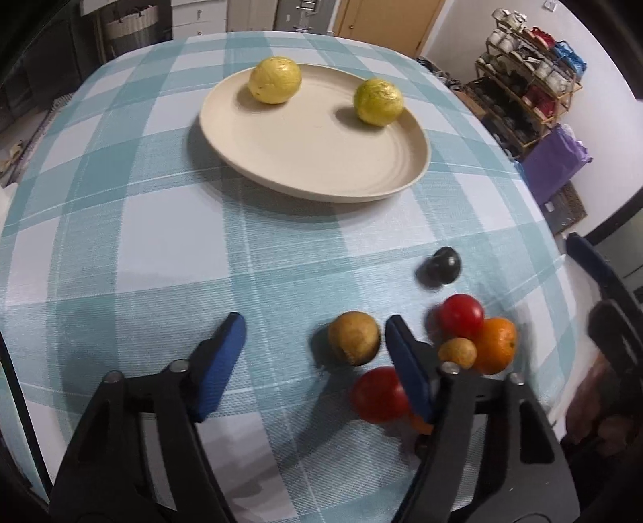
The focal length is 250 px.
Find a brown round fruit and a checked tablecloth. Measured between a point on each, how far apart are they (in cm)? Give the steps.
Brown round fruit: at (354, 338), depth ≈ 12.3 cm
Checked tablecloth: at (161, 241), depth ≈ 14.9 cm
Gap across the image ≈ 13.9 cm
Depth gap = 14.9 − 12.3 = 2.6 cm
Total distance = √(gap across the image² + depth gap²) = √(13.9² + 2.6²) = 14.1 cm
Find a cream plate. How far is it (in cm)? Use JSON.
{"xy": [322, 169], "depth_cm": 20.1}
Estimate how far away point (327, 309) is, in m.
0.15
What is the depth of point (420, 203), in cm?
21.5
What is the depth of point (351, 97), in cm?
26.0
